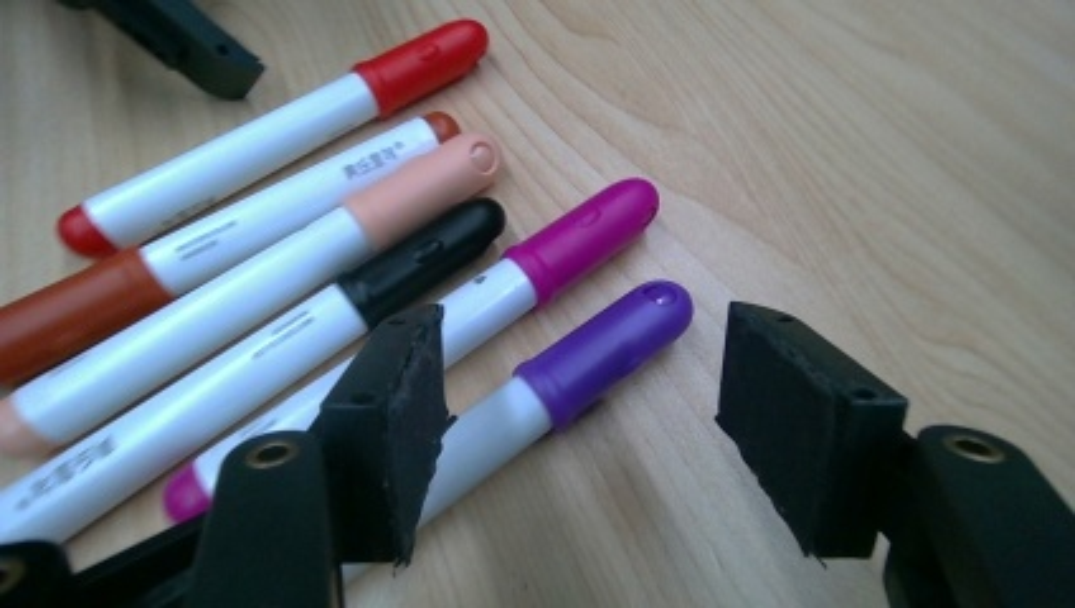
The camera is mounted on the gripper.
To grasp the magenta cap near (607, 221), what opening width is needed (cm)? Just about 1.5 centimeters.
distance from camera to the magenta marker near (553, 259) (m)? Close to 0.137 meters.
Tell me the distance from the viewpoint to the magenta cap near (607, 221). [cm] About 14.3 centimeters from the camera.
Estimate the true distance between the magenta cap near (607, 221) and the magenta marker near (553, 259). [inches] Around 0.7 inches.
